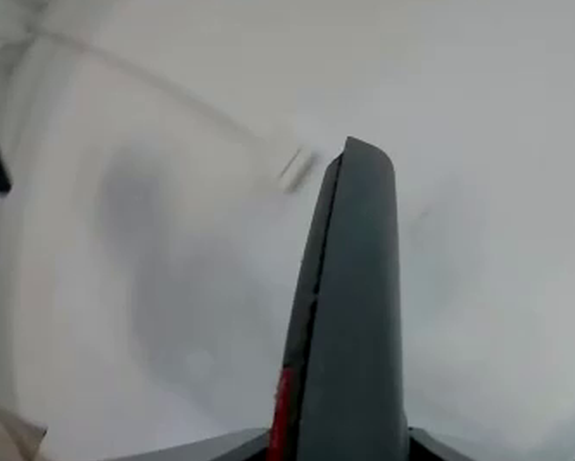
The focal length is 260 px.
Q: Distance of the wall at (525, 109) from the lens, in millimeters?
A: about 397 mm
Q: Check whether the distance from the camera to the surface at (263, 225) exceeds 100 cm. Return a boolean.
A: false
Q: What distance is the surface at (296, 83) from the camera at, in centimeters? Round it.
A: about 51 cm
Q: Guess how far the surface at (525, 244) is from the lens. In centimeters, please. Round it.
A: about 40 cm
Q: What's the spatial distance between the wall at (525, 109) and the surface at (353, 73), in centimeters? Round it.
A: about 35 cm
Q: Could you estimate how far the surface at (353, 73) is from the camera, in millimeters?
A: about 485 mm
